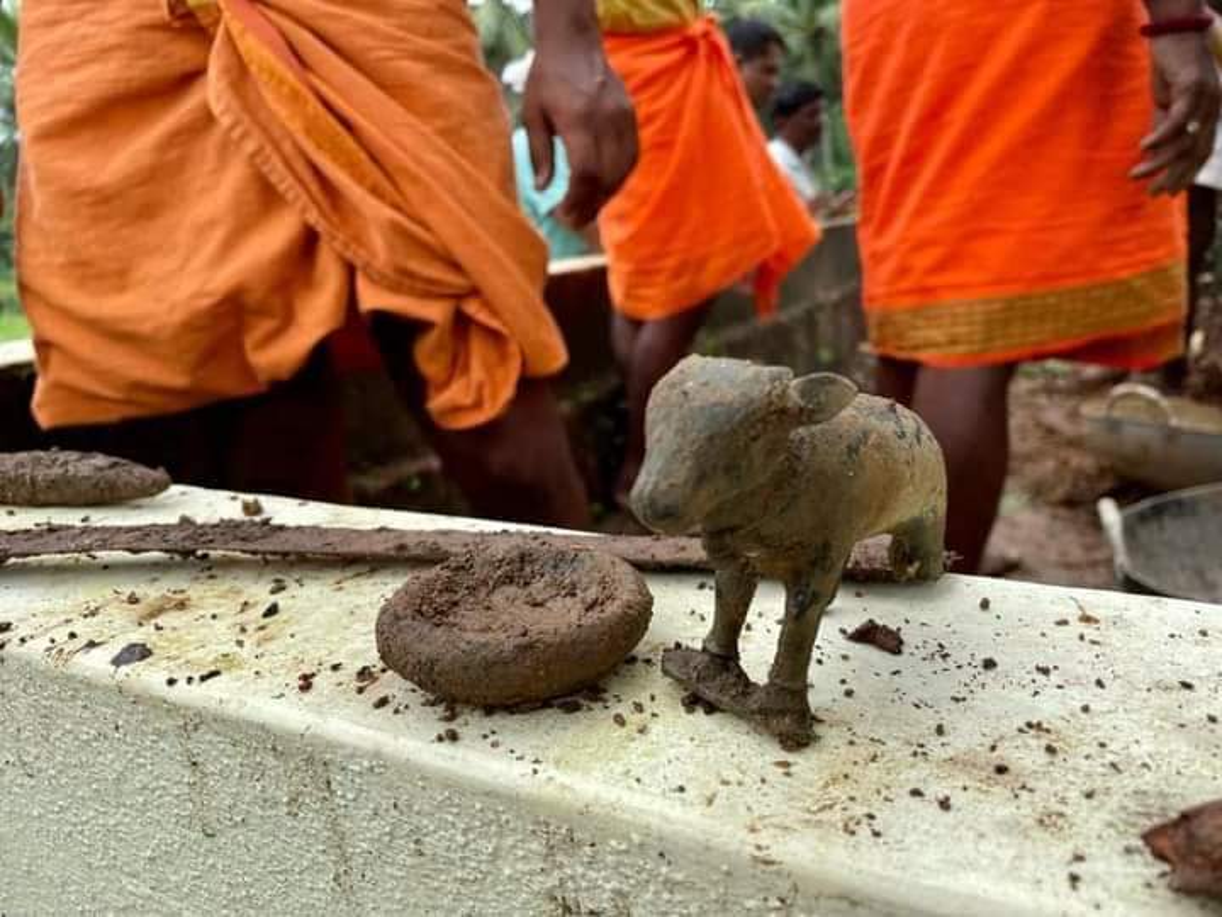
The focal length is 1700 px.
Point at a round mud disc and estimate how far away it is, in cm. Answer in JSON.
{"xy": [513, 622], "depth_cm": 53.1}
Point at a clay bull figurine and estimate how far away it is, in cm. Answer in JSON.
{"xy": [784, 510], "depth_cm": 48.4}
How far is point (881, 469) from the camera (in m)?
0.497
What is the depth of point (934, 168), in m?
0.759
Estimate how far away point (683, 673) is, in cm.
52.0
